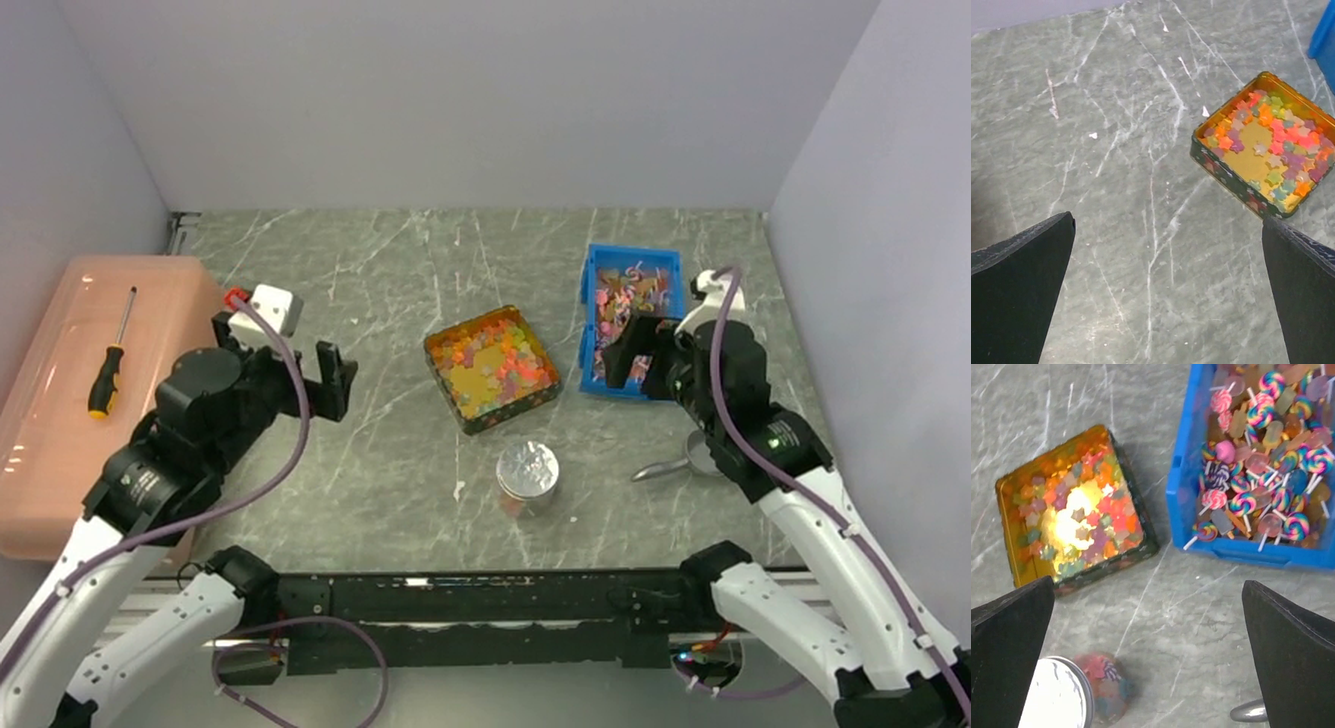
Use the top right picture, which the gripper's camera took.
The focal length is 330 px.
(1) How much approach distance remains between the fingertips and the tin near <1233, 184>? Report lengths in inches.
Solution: about 8 in
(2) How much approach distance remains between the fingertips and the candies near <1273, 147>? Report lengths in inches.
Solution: about 11 in
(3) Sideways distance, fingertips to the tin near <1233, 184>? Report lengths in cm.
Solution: right: 8 cm
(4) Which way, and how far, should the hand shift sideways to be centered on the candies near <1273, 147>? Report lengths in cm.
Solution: right: 14 cm
